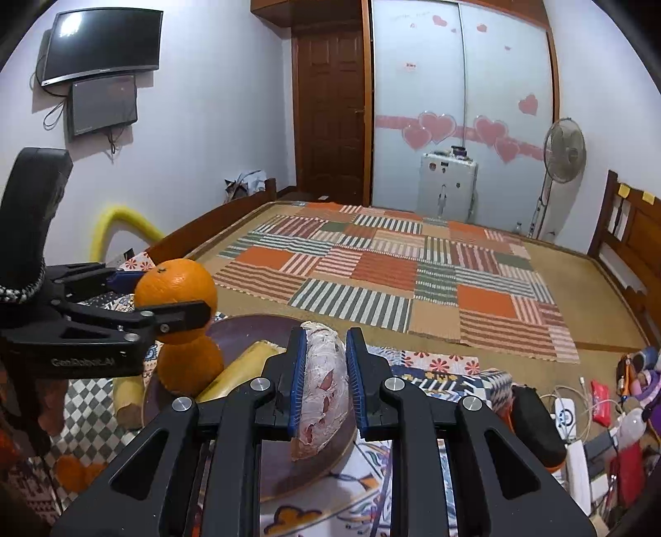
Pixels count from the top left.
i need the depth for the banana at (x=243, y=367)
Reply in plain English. The depth of the banana at (x=243, y=367) is 19.3 cm.
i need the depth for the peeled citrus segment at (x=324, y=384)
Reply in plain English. The depth of the peeled citrus segment at (x=324, y=384) is 10.0 cm.
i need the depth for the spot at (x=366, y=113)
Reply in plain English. The depth of the spot at (x=366, y=113) is 163.3 cm.
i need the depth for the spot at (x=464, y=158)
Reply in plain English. The depth of the spot at (x=464, y=158) is 134.5 cm.
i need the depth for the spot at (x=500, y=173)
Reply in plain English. The depth of the spot at (x=500, y=173) is 149.2 cm.
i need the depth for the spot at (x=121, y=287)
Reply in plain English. The depth of the spot at (x=121, y=287) is 15.7 cm.
